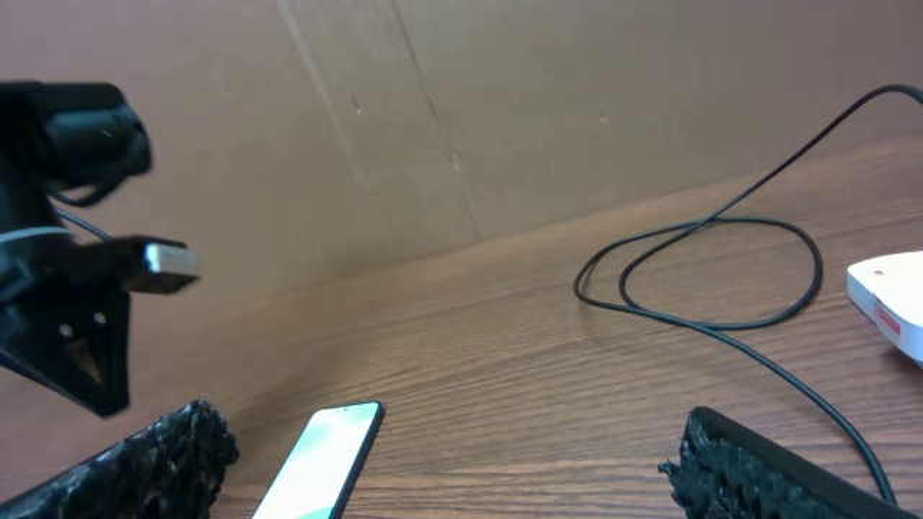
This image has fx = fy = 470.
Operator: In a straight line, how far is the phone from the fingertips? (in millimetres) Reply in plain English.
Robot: The phone is 313 millimeters away.
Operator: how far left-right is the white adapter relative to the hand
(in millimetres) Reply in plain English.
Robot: Probably 272 millimeters to the right.
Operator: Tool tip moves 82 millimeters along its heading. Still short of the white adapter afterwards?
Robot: yes
